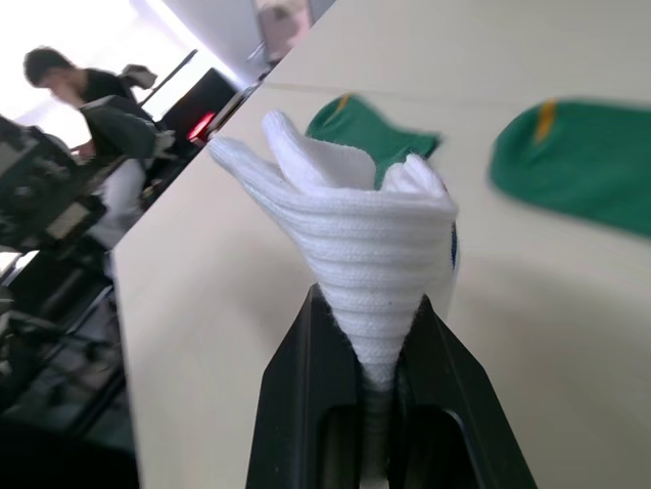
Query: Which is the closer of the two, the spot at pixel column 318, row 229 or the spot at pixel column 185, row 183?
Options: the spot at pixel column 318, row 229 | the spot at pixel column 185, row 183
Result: the spot at pixel column 318, row 229
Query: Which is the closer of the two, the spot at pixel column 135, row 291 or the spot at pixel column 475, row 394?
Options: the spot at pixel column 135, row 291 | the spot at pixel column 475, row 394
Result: the spot at pixel column 475, row 394
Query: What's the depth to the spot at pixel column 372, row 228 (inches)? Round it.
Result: 2 inches
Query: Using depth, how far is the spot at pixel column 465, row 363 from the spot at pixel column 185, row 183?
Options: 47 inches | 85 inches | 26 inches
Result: 26 inches
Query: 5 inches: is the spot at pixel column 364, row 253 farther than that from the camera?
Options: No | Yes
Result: No
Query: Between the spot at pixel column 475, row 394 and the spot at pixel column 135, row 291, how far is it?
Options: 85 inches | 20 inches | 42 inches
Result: 20 inches
